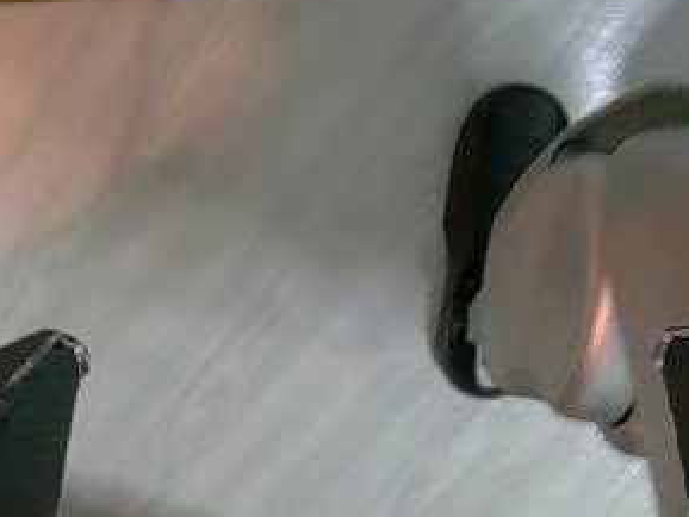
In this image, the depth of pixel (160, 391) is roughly 66.8 cm.
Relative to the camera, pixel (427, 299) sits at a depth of 63.7 cm.
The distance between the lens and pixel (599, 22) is 58.9 cm.
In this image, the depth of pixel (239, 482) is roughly 68.0 cm.
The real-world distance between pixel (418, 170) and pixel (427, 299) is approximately 8.5 cm.
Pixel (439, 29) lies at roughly 59.1 cm from the camera.
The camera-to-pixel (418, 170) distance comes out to 61.9 cm.
